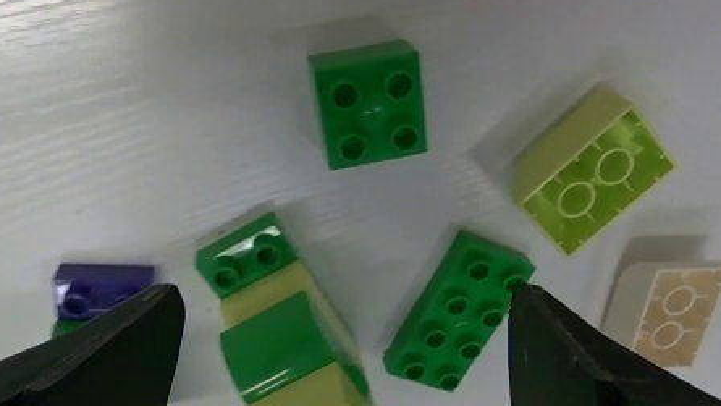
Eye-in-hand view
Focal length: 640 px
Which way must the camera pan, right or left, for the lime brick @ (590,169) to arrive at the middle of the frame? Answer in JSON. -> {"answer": "right"}
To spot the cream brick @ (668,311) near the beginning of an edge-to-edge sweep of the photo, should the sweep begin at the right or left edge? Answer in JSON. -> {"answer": "right"}
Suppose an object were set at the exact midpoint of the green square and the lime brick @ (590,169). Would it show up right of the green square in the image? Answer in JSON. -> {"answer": "yes"}
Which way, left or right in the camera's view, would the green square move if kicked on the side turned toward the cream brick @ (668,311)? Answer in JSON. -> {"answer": "left"}
